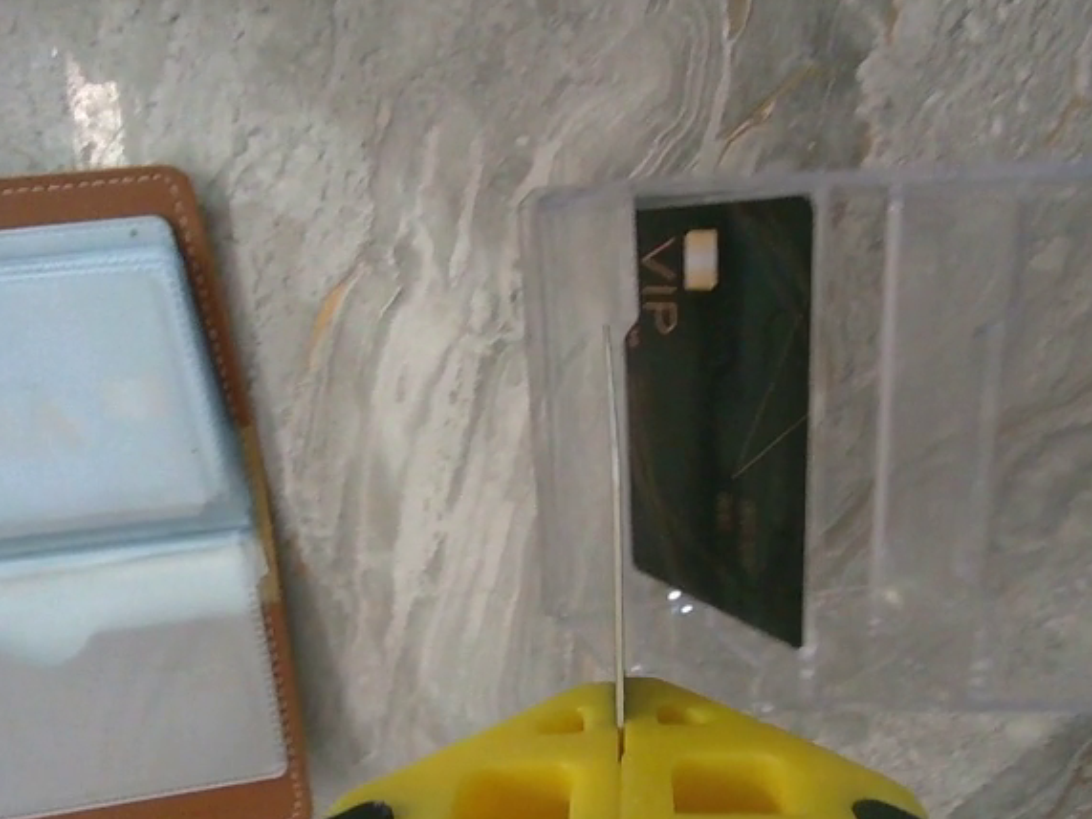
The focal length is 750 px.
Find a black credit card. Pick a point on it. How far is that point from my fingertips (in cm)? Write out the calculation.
Where the fingertips would meet: at (619, 716), depth ≈ 9.3 cm
Black credit card: at (733, 423), depth ≈ 14.5 cm
Ahead = object depth - fingertip depth = 14.5 - 9.3 = 5.2 cm
Right of the fingertips ≈ 2.3 cm
Down from the fingertips ≈ -3.7 cm
Total distance = √(ahead² + right² + down²) = √(5.2² + 2.3² + (-3.7)²) = 6.8 cm
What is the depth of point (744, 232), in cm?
13.6
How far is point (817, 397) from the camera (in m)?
0.188
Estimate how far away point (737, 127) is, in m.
0.170
